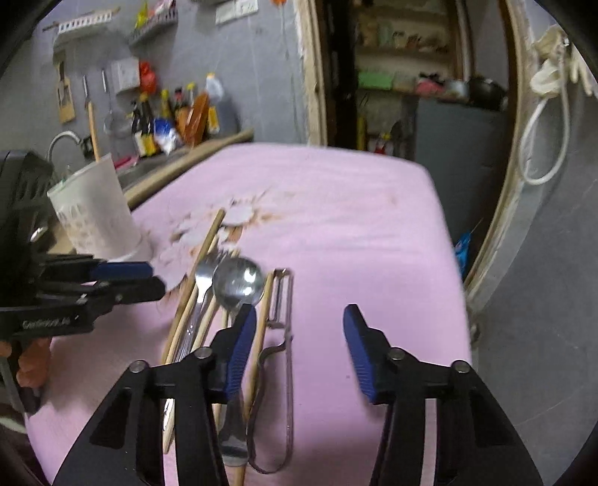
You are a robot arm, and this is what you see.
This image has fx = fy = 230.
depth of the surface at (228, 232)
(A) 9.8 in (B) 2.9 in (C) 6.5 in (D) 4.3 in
(A)
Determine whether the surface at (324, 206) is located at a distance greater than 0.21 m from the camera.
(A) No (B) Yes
(B)
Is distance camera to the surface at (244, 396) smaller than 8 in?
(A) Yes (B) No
(A)
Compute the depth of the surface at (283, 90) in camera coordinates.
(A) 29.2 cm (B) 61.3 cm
(B)
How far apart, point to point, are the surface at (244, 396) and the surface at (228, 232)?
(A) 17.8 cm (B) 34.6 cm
(A)
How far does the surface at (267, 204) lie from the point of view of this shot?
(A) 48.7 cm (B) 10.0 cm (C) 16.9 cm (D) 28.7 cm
(D)
